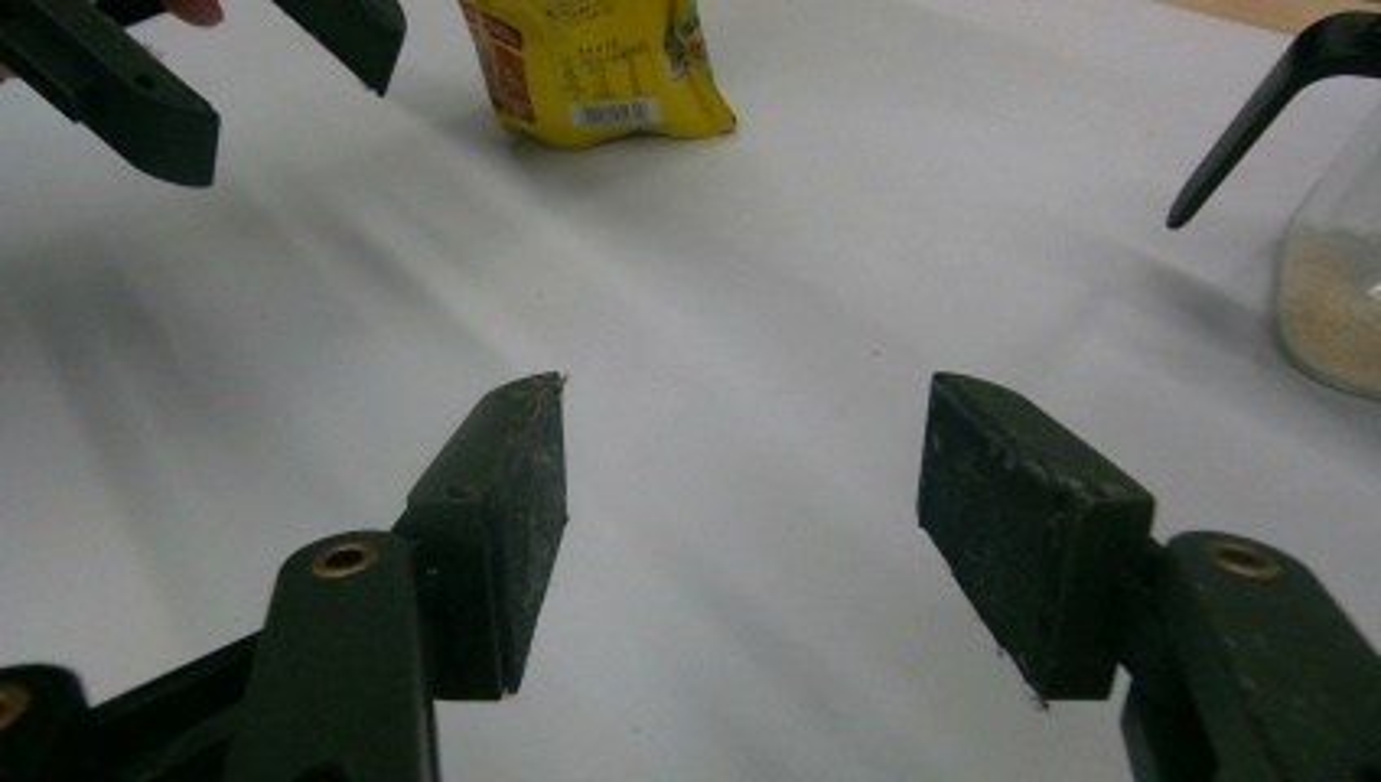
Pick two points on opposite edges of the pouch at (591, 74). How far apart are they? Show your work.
Real span ≈ 8.8 cm
Edge pixels: (483, 74), (711, 74)
Apparent span = 711 - 483 = 228 px
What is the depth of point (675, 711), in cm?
15.8
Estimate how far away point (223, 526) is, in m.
0.201
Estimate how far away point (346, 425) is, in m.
0.218
